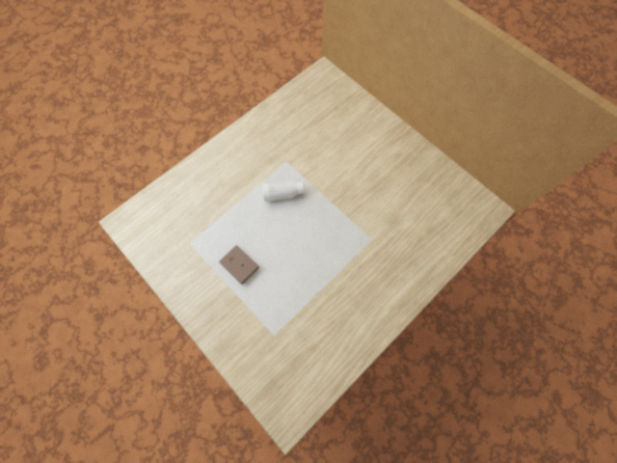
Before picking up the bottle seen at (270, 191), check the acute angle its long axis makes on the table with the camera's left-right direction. 9°
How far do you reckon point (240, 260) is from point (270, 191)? 8 inches
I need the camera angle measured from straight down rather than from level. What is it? 21°
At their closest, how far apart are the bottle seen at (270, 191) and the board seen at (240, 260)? 5 inches
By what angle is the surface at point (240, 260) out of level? 1°
